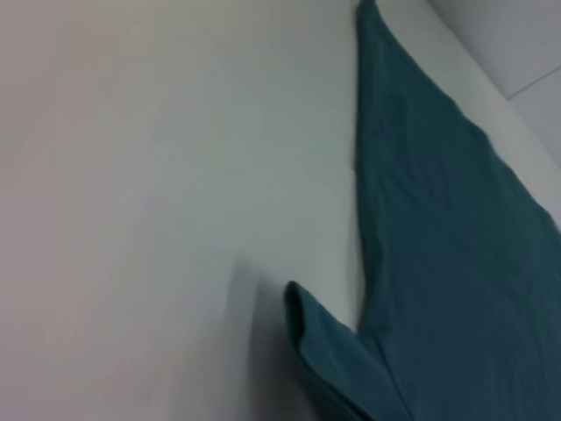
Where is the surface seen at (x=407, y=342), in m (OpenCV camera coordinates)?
(0.079, 0.077, 0.320)

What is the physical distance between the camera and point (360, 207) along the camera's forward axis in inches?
14.68

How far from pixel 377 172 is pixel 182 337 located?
24.5 cm

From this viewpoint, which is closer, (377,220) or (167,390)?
(167,390)

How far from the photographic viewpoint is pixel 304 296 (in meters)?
0.26

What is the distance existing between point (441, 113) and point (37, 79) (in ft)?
1.54

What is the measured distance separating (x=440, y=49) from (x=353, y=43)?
302 mm

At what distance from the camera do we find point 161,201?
0.24 meters

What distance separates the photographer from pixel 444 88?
0.68 meters

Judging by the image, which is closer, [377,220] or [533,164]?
[377,220]

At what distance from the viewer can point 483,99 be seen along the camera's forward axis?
82.1 centimetres

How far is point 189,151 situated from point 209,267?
6.3cm

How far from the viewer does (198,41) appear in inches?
12.52

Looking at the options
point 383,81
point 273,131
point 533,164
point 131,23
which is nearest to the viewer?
point 131,23

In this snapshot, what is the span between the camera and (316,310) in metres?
0.27

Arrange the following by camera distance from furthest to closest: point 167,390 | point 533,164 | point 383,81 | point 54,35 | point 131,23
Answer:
point 533,164 > point 383,81 > point 131,23 > point 54,35 > point 167,390

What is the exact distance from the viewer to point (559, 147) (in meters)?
1.02

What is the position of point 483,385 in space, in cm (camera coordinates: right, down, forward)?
(14.4, 11.8, 37.2)

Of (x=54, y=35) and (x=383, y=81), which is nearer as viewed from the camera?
(x=54, y=35)

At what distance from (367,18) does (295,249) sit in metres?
0.34

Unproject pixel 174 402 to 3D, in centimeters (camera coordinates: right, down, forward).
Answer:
(-3.6, 6.9, 19.6)

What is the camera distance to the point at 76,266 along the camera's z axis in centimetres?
19.2

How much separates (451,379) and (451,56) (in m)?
0.59
